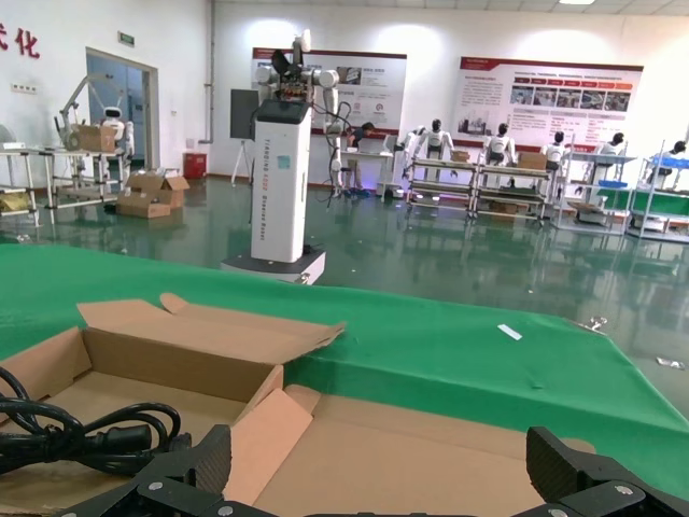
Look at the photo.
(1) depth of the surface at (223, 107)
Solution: 22.7 ft
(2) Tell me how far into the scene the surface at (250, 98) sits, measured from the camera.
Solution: 21.3 ft
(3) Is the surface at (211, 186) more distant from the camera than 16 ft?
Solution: yes
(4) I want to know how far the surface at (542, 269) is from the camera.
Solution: 12.7 ft
